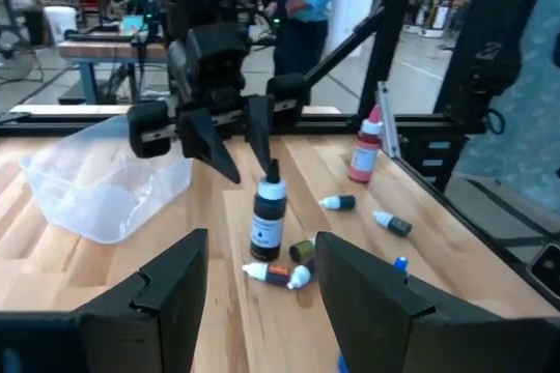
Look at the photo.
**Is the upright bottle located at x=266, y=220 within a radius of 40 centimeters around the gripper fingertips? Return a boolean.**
true

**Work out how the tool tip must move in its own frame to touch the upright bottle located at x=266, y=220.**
right by 1.8 centimeters / down by 9.3 centimeters / forward by 21.9 centimeters

